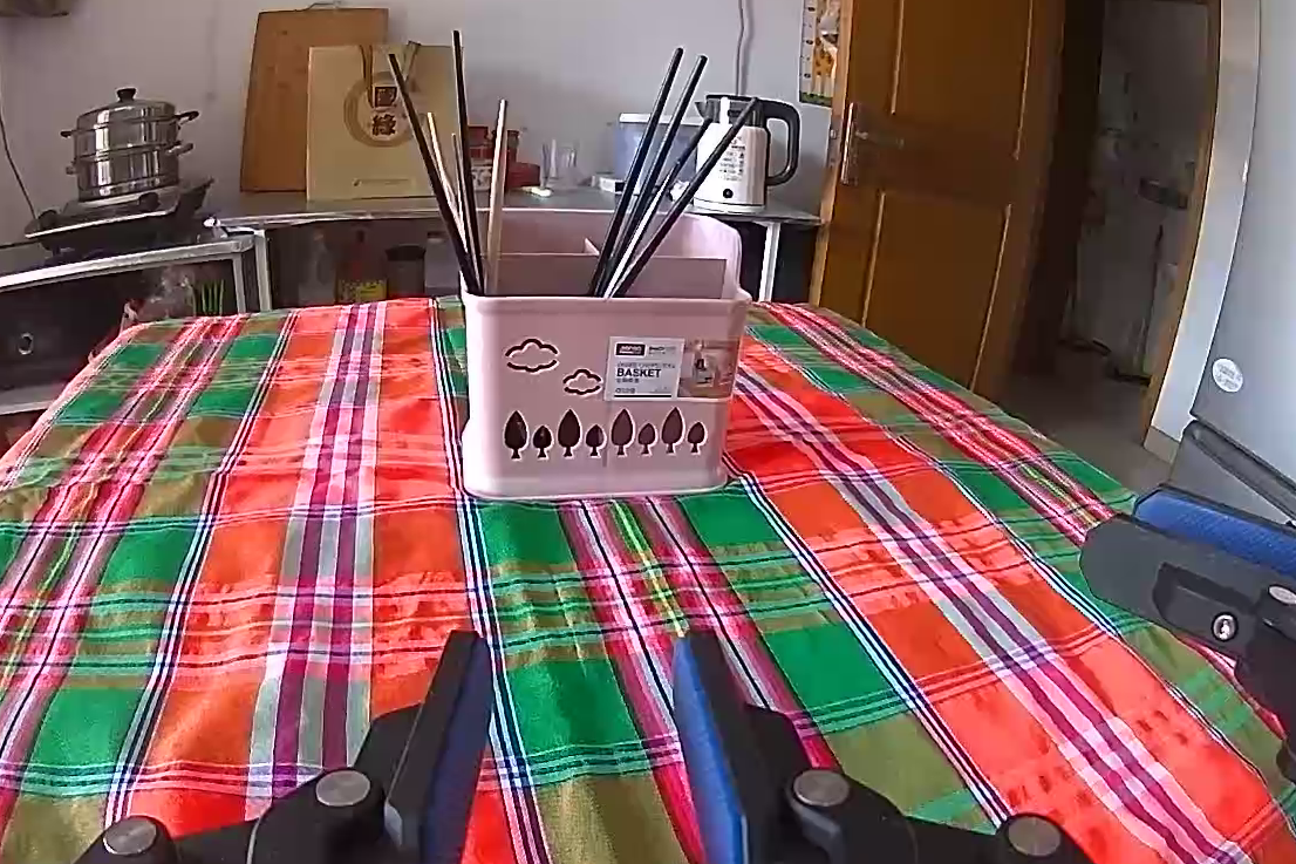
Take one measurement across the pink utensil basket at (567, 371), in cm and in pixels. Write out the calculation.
Real size ≈ 13.9 cm
Edges: (466, 354), (737, 356)
Size in pixels = √((737 − 466)² + (356 − 354)²) = 271 px
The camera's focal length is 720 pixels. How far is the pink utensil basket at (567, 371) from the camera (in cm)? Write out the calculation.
Depth = focal length × real size / size in pixels = 720 × 13.9 / 271 = 36.9 cm
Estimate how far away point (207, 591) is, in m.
0.288
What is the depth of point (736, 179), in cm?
131.8
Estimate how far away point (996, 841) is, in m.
0.064
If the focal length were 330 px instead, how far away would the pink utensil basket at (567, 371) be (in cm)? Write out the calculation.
Depth = focal length × real size / size in pixels = 330 × 13.9 / 271 = 16.9 cm
